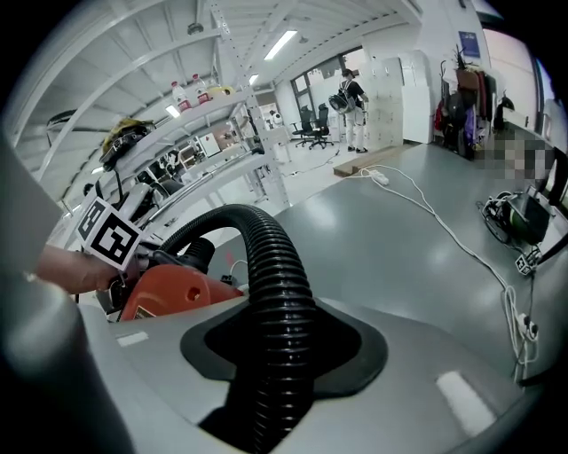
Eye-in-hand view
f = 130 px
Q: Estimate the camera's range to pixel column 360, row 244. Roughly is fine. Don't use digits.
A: Fifty-five centimetres
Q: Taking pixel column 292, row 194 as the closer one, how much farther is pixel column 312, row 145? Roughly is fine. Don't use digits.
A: One hundred seventy-one centimetres
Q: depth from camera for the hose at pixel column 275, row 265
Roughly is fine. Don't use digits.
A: Nine centimetres
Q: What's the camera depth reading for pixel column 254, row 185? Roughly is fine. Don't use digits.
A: One hundred forty centimetres
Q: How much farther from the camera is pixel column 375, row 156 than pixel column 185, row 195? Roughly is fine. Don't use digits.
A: Ninety-two centimetres
